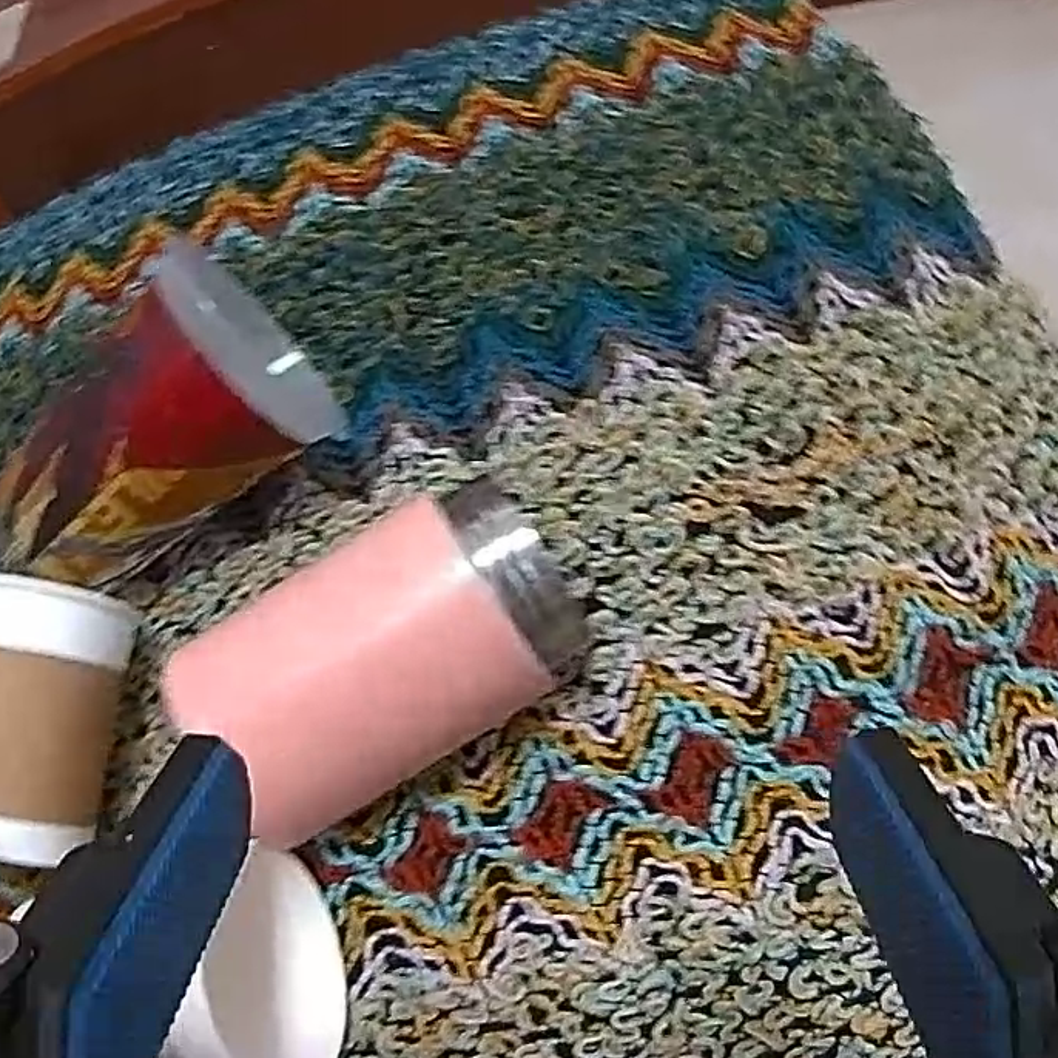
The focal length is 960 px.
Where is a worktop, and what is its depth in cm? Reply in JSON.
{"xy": [838, 485], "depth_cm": 29.2}
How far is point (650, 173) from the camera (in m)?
0.36
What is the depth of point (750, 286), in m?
0.33
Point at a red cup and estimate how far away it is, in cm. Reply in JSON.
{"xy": [161, 429], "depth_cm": 26.8}
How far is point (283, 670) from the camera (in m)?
0.23
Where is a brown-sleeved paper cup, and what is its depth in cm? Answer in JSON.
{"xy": [28, 717], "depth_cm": 24.5}
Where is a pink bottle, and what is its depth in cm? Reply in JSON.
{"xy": [361, 663], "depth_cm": 23.3}
